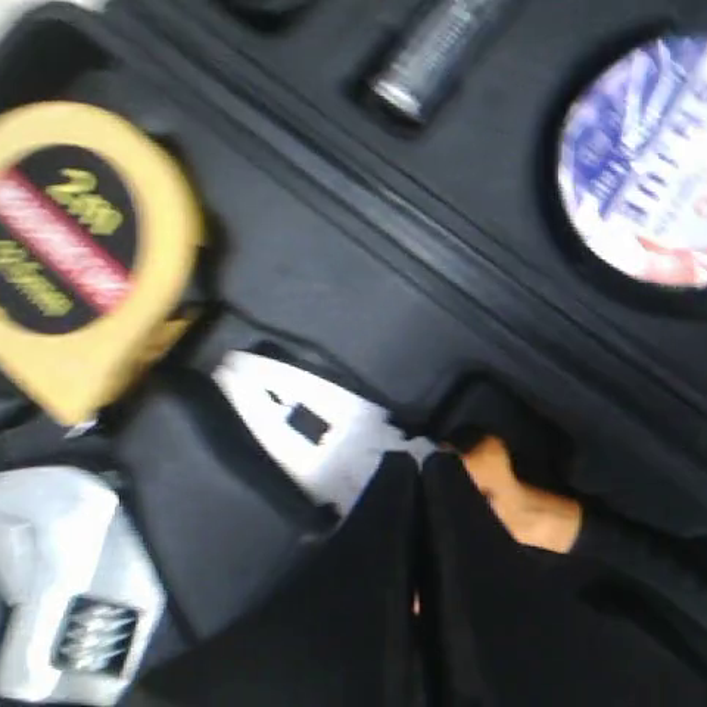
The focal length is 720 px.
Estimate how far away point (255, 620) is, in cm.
6.8
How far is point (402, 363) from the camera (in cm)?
15.0
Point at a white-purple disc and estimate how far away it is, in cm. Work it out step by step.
Location: (694, 155)
Edges: (694, 37), (694, 287)
Size in pixels = 287 - 37 = 250 px
Real size ≈ 5.0 cm
Depth = focal length * real size / size in pixels = 720 * 5.0 / 250 = 14.4 cm
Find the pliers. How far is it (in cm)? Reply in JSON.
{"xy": [371, 444], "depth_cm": 15.9}
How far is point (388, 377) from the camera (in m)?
0.15
